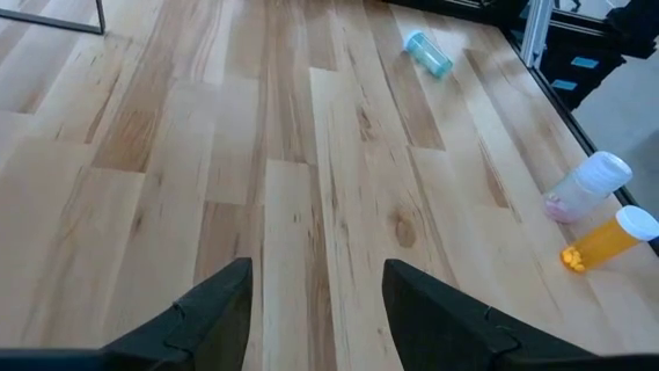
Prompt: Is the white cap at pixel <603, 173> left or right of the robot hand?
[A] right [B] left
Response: A

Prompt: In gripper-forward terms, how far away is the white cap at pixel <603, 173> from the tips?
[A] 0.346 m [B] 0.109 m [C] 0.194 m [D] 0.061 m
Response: C

